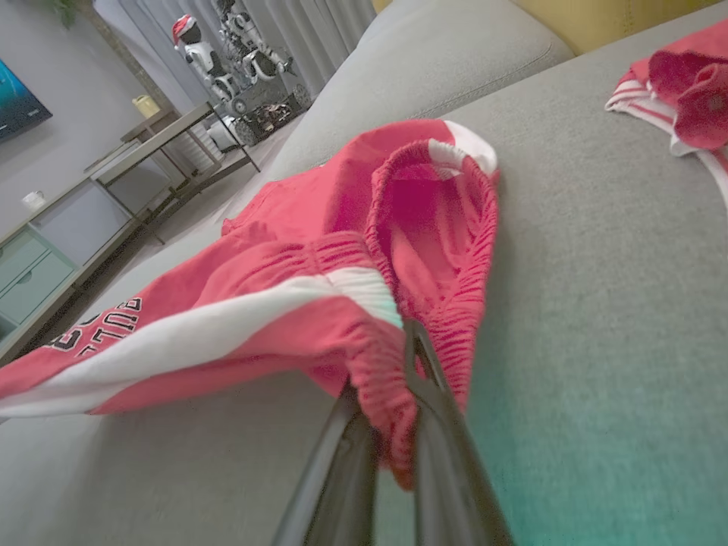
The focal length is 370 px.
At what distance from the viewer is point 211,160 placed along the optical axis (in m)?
3.281

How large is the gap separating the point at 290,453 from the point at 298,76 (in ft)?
12.018

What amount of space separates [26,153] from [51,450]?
284.2 cm

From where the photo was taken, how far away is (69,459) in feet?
0.858

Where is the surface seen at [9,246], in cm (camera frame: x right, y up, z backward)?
(-173.5, 13.0, -191.9)

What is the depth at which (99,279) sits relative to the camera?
2346 millimetres

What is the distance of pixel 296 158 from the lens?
2.220 feet

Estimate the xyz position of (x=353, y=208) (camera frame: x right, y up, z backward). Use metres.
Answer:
(-0.006, 0.037, -0.220)

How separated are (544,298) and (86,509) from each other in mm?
279

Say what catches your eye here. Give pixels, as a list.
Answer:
- elastic waistband (393, 379)

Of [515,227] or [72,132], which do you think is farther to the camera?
[72,132]

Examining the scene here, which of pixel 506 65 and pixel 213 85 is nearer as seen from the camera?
pixel 506 65

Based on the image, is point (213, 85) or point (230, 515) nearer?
point (230, 515)

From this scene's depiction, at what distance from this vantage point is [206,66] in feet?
11.019

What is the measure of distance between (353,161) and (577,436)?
193 millimetres

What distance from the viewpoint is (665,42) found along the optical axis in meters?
0.255

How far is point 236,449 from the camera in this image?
0.181m

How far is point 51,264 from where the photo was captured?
6.729ft
